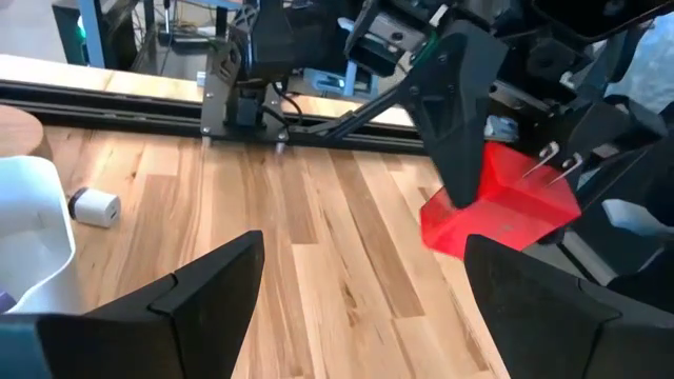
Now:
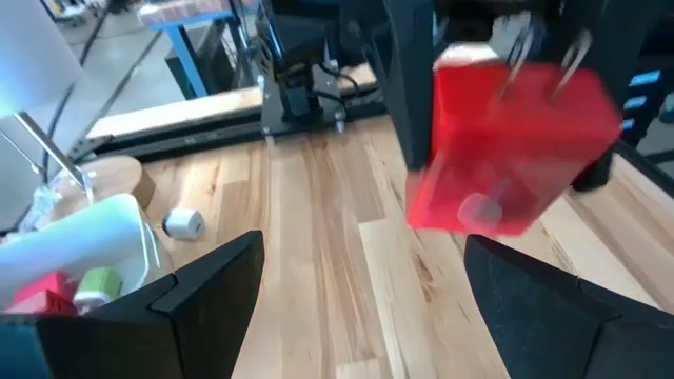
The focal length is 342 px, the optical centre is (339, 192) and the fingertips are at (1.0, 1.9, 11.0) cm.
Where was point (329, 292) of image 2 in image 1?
[259, 306]
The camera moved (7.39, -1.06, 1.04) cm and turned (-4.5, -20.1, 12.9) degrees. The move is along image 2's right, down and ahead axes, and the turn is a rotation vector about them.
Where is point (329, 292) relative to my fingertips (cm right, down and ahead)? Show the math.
Match in image 1: (259, 306)
Lens distortion: small
Corrected for the turn = (259, 306) rotated by (4.5, 20.1, -12.9) degrees = (404, 277)
Parallax in x = 404 − 329 = 75 px
Pixels from centre = 404 − 339 = 65 px
Depth = (focal length × move right − pixels from centre × move ahead) ÷ parallax = (342 × 7.39 − 65 × 1.04) ÷ 75 = (2527.38 − 67.6) ÷ 75 = 2459.78 ÷ 75 = 32.8 cm
Right of the camera = (x − centre x) × depth ÷ focal length = (329 − 339) × 32.8 ÷ 342 = -1.0 cm
Down from the camera = (y − centre y) × depth ÷ focal length = (292 − 192) × 32.8 ÷ 342 = 9.6 cm
From the fingertips = (right, down, depth) − fingertips = (-1.0, 9.6, 32.8) − (1.0, 1.9, 11.0) = (-2.0, 7.7, 21.8) cm
If I closed now, would that point be between the fingertips? no
